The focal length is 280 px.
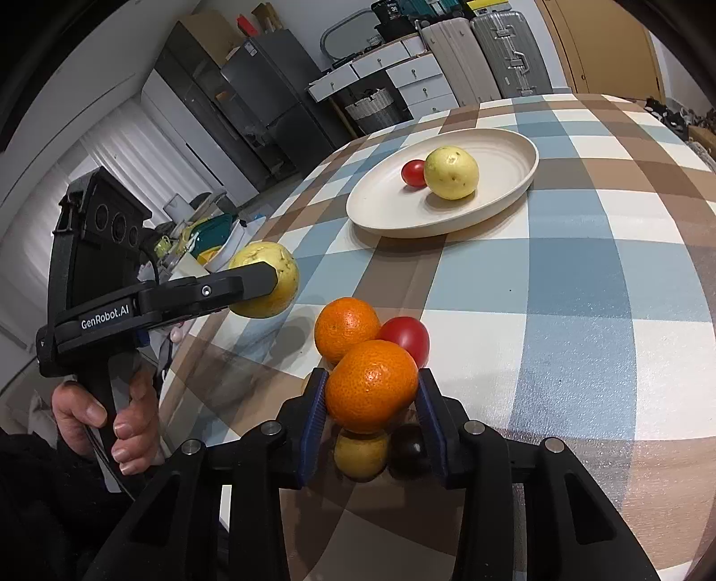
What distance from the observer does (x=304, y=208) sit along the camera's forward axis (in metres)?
0.453

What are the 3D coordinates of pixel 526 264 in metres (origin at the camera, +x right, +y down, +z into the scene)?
(0.110, -0.032, 0.170)

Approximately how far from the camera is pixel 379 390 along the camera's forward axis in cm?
10.9

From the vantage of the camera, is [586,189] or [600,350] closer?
[600,350]

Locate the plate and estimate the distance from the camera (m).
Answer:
(505,148), 0.252 m

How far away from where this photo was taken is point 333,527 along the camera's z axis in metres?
0.126

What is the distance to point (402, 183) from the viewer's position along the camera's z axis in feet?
1.037

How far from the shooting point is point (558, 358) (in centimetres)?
12.4

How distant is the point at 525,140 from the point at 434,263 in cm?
18.0

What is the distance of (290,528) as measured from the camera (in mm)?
133

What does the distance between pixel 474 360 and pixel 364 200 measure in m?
0.233

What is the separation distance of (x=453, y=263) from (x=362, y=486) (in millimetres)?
169

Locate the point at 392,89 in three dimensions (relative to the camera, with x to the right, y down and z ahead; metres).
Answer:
(0.173, -1.770, 1.683)

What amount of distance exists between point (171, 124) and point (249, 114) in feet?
4.762

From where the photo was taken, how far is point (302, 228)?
0.394 meters

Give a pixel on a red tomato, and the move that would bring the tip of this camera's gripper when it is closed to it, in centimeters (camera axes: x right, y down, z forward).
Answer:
[405, 337], offset (1.8, -2.1, 2.1)

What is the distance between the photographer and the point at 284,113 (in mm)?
1969

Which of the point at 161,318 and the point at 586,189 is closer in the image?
the point at 161,318

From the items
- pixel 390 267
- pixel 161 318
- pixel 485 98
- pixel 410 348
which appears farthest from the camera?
pixel 485 98
